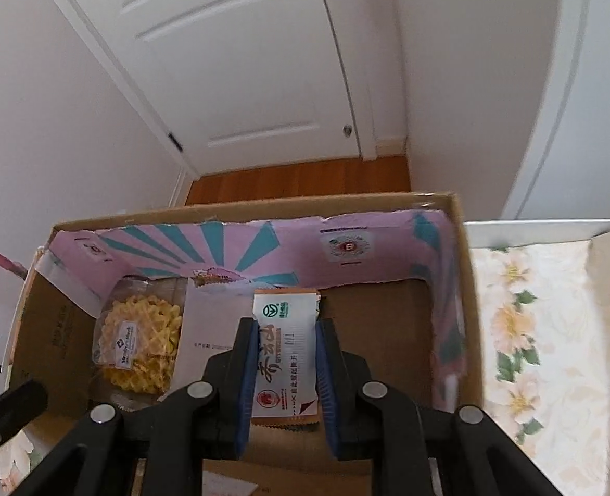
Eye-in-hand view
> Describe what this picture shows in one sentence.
A gripper with two dark fingers reaches over an open cardboard box holding a few packets, with a white door in the background.
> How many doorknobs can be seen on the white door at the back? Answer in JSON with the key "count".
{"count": 1}
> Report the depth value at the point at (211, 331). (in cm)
21.3 cm
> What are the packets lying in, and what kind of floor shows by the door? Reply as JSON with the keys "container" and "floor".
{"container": "cardboard box", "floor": "reddish-brown wood"}
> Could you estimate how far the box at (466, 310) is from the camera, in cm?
12.0 cm
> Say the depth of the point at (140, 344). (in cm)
22.6 cm
